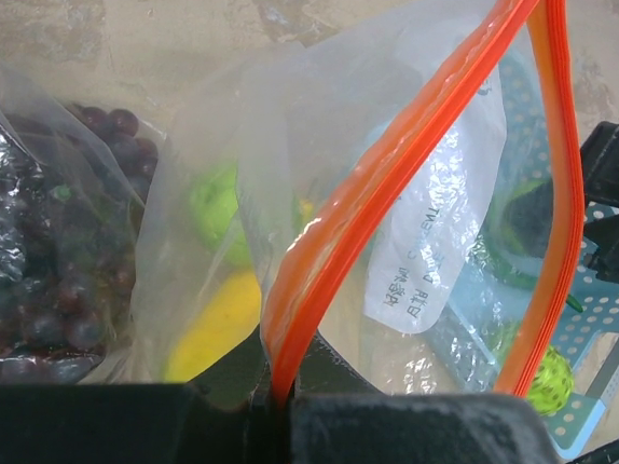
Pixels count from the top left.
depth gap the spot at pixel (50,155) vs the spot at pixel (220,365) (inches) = 3.8
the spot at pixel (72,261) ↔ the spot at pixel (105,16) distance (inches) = 8.5
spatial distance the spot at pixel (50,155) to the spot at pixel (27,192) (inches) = 0.8
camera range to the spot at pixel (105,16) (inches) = 12.5
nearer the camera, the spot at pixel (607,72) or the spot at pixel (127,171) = spot at pixel (127,171)
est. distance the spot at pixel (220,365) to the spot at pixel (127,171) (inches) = 8.0
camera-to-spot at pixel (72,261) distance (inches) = 7.8
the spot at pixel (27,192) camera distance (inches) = 7.0
